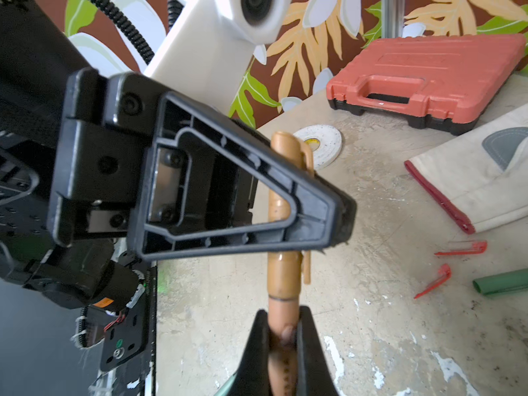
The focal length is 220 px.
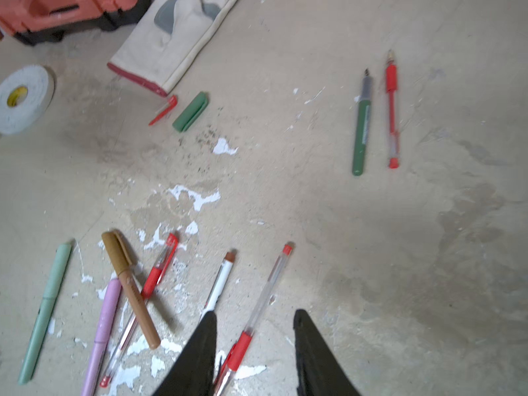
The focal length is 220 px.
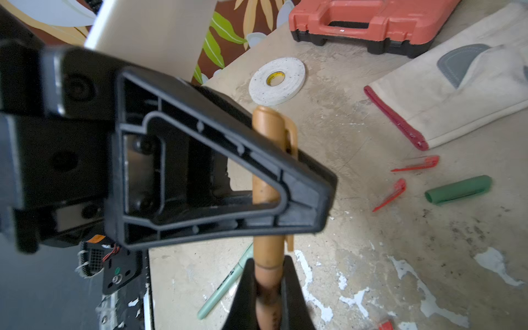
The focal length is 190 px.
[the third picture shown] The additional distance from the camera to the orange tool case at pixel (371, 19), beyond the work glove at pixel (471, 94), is 8.9 cm.
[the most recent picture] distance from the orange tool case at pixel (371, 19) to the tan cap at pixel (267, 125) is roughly 38.6 cm
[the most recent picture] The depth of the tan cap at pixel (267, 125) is 6.3 cm.
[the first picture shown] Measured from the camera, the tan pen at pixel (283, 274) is 8.2 cm away.
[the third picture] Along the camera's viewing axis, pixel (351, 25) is 34.5 cm out.
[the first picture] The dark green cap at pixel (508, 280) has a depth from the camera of 20.2 cm.
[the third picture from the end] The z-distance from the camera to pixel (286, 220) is 7.2 cm.
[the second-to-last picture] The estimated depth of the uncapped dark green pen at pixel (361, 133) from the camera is 23.7 cm.
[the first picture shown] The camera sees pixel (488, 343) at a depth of 19.1 cm.
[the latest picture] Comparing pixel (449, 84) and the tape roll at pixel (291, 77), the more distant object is the tape roll at pixel (291, 77).
